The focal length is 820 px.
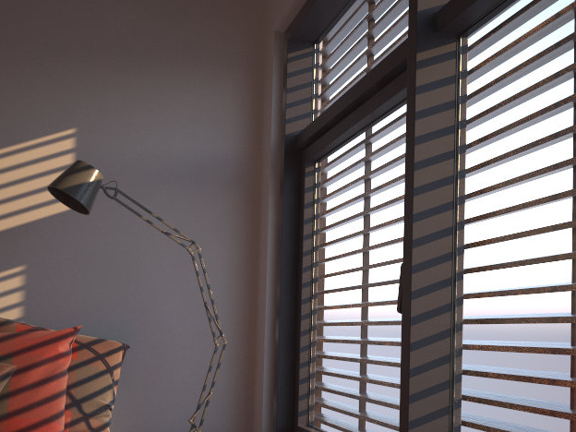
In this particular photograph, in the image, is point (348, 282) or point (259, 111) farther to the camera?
point (259, 111)

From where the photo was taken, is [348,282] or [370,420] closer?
[370,420]

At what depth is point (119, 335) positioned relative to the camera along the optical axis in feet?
12.1

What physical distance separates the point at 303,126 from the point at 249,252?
0.64 m

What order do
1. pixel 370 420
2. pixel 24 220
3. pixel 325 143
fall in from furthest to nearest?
pixel 24 220
pixel 325 143
pixel 370 420

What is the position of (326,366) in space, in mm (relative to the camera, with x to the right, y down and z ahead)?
(158, 622, 3337)

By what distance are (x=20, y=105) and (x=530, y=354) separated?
8.84 ft

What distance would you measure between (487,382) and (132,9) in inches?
104

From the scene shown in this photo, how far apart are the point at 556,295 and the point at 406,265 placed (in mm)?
555

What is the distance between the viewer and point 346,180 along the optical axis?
3255mm

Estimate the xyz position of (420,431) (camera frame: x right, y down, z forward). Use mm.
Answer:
(361, 586, 2196)

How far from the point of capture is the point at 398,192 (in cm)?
272

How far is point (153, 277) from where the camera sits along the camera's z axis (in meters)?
3.78

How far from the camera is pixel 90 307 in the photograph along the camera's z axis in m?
3.69

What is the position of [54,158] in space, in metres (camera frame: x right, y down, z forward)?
(-1.07, -0.26, 3.74)

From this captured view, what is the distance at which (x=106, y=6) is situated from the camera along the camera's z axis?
3896mm

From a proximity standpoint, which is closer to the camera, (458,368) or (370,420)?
(458,368)

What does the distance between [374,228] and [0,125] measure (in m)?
1.84

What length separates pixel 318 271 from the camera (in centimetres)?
353

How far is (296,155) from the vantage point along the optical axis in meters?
3.77

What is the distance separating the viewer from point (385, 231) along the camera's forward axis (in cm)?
281

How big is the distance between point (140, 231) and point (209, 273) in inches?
14.8

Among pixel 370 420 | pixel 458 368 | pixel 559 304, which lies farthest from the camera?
pixel 370 420
